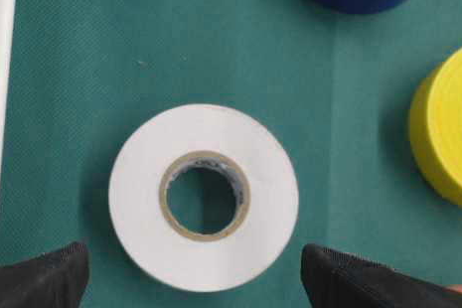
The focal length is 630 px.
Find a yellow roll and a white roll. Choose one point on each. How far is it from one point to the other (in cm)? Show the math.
Yellow roll: pixel (446, 137), depth ~ 26.5 cm
White roll: pixel (272, 211), depth ~ 25.5 cm
Offset across the image ~ 8.1 cm
Depth offset = 26.5 - 25.5 = 1.0 cm
Total distance = sqrt(offset across the image**2 + depth offset**2) = sqrt(8.1**2 + 1.0**2) = 8.2 cm
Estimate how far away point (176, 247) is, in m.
0.249
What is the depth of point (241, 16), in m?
0.283
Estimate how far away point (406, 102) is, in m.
0.286
